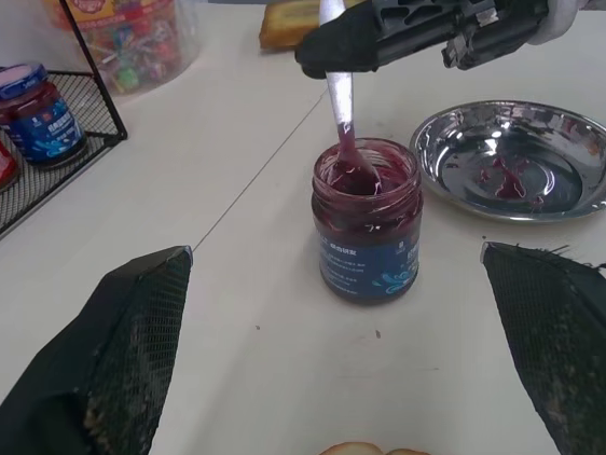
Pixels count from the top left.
### What distance is point (558, 319) from the camera at?
0.073 meters

### What's the distance from my viewpoint to the jam @ (367, 171)?
0.219 meters

### Tell me if point (321, 360) is farther away than point (443, 32).
yes

### In this picture, how far from the camera is point (123, 104)?
0.502 meters

### Range to point (292, 357)?
0.232 meters

### Camera-to-point (342, 407) range?
0.208 meters

### How far is point (321, 360) located from the jam @ (367, 171)?
0.102 meters

